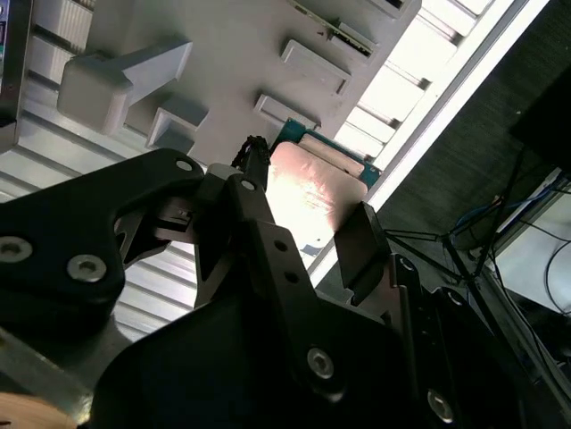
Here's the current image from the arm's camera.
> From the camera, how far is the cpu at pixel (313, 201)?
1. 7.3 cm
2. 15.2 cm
2. 15.2 cm
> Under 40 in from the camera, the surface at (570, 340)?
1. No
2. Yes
1. No
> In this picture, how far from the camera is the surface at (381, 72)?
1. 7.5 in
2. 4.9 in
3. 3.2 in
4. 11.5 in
4. 11.5 in
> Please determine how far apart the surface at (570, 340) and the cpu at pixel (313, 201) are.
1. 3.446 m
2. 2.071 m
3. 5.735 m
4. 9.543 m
2. 2.071 m
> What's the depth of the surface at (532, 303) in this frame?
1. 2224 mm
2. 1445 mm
2. 1445 mm
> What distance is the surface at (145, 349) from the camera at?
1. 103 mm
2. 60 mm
2. 60 mm
